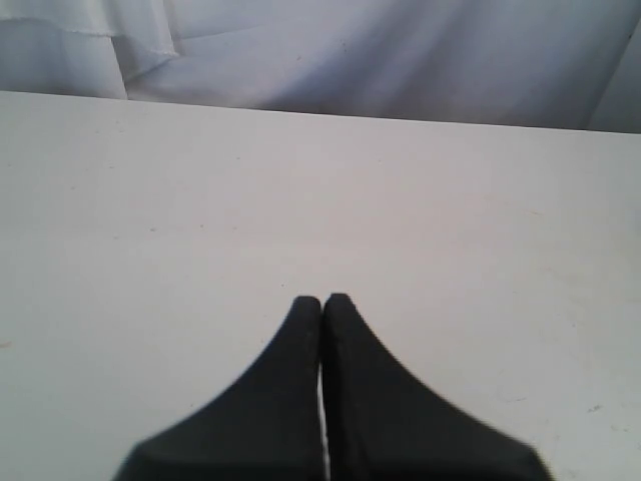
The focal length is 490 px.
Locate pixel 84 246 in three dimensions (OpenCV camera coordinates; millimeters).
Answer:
(-198, 23, 419)

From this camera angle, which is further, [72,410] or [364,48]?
[364,48]

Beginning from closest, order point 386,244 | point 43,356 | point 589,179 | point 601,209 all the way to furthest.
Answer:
point 43,356
point 386,244
point 601,209
point 589,179

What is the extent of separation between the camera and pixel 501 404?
31.0cm

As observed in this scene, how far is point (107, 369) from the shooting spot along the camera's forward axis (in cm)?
31.8

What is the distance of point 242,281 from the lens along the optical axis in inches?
15.41

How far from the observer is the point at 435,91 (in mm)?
856

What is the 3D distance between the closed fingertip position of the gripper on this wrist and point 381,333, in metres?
0.244

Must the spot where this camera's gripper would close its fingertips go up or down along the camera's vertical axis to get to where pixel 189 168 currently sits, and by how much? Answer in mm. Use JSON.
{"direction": "up", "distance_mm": 86}

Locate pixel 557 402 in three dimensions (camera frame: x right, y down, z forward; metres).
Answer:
(0.150, 0.116, 0.314)

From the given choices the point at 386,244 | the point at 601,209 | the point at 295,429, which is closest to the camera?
the point at 295,429

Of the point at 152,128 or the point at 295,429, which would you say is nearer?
the point at 295,429

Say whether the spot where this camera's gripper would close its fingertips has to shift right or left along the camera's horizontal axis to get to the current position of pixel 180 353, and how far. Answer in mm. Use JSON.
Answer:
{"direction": "left", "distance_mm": 94}

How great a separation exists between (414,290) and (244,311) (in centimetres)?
13.4

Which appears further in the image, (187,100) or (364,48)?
(187,100)

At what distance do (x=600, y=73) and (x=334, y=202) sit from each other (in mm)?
608

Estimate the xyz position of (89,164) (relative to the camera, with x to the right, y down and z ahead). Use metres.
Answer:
(-0.247, -0.057, 0.535)

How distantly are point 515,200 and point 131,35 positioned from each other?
0.640 meters

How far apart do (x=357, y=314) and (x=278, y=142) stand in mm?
515

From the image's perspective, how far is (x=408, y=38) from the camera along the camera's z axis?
803 mm

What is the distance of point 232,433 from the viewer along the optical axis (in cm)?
6.0

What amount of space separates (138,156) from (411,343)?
37.2cm

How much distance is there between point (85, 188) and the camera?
494mm

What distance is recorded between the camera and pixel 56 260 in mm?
403

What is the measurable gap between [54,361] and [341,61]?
0.643 m

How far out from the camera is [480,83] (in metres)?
0.848

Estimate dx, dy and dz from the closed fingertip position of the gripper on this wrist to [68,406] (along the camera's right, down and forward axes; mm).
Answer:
(-150, 79, 175)
